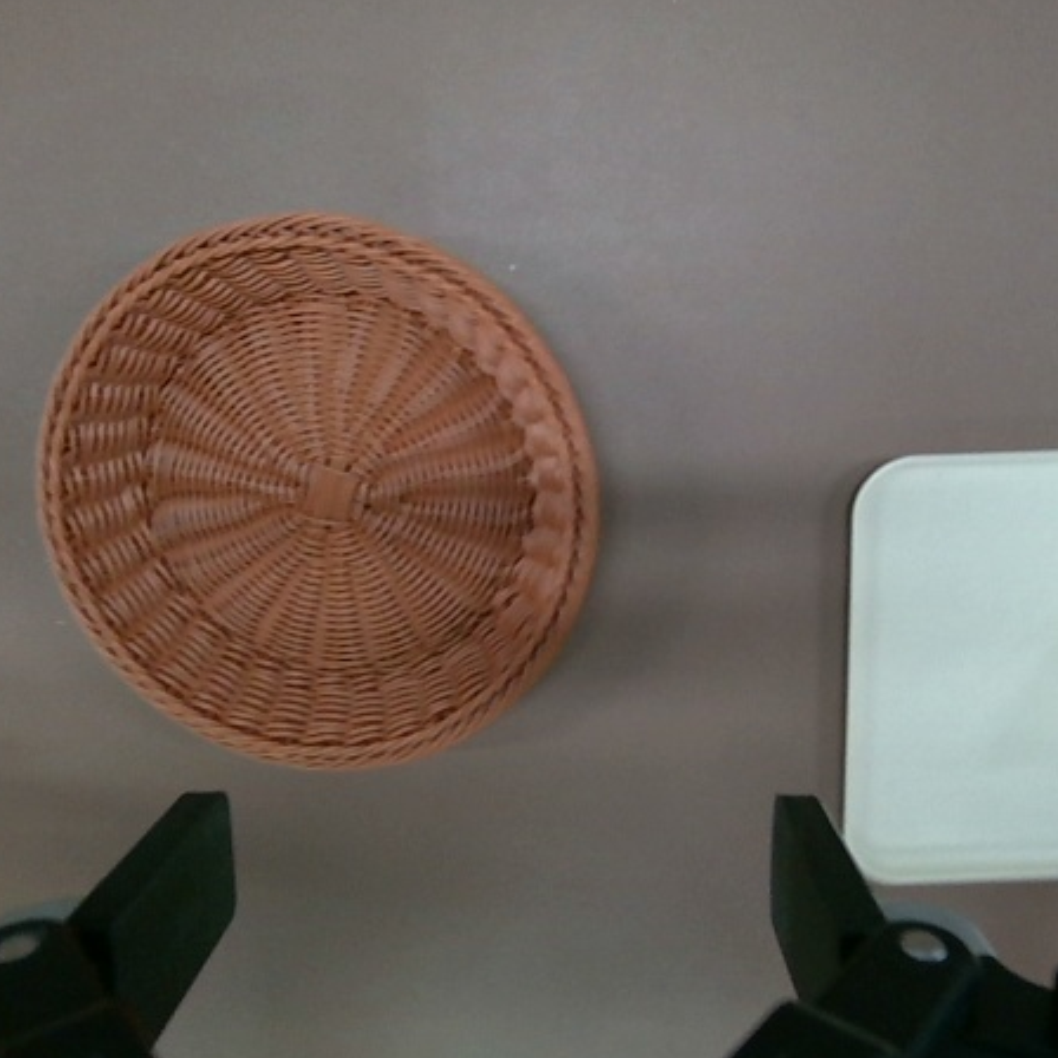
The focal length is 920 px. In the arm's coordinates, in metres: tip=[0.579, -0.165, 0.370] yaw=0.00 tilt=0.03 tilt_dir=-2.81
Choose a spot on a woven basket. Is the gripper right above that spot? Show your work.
Woven basket: at (322, 478)
Where the gripper would land: (566, 509)
Error right in the picture ≈ -0.138 m
Error up in the picture ≈ 0.012 m
Picture right, in the arm's axes = (cos(yaw), sin(yaw)) = (cos(0.00), sin(0.00)) = (1.000, 0.000)
Picture up, in the arm's axes = (-sin(yaw), cos(yaw)) = (0.000, 1.000)
Move = error right × picture right + error up × picture up = -0.138 × (1.000, 0.000) + 0.012 × (0.000, 1.000) = (-0.138, 0.012) m
New position = tip + move = (0.579, -0.165) + (-0.138, 0.012) = (0.441, -0.153) m
Length of the move = √((-0.138)² + 0.012²) = 0.139 m
Lined up (within 0.02 m)? 0.139 ≥ 0.02, so no
